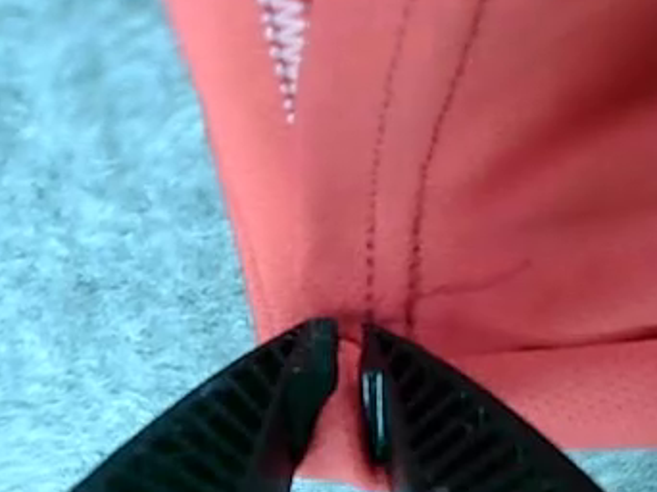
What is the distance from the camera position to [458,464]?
0.329ft

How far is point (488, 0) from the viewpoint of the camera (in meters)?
0.102

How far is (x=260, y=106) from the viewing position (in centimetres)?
11.3

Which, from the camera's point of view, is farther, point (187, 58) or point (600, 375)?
point (600, 375)

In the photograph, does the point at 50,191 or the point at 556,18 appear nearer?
the point at 556,18

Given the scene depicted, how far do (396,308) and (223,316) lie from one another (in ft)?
0.097

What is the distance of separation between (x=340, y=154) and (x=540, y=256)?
0.126 feet

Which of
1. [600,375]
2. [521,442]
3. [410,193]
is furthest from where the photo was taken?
[600,375]

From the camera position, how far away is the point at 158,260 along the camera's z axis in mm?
138

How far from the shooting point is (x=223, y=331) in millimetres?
151

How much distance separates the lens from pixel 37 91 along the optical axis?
11.5 centimetres

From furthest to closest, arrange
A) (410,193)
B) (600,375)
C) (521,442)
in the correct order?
1. (600,375)
2. (410,193)
3. (521,442)

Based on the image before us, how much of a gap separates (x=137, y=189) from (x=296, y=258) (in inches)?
0.99

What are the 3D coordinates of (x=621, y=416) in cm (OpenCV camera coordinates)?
(5.3, 3.0, 15.6)

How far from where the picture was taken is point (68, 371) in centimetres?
15.8

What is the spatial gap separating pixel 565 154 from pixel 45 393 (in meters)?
0.102

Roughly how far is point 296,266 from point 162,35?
0.040 meters

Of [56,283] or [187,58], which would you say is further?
[56,283]

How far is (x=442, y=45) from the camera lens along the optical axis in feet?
0.351

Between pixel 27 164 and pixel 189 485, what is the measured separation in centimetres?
5.3

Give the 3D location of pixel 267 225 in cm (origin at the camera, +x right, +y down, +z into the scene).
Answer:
(-0.9, -0.3, 12.7)

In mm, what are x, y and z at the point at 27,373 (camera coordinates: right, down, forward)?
(-53, 22, 158)

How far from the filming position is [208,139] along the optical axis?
0.121 meters
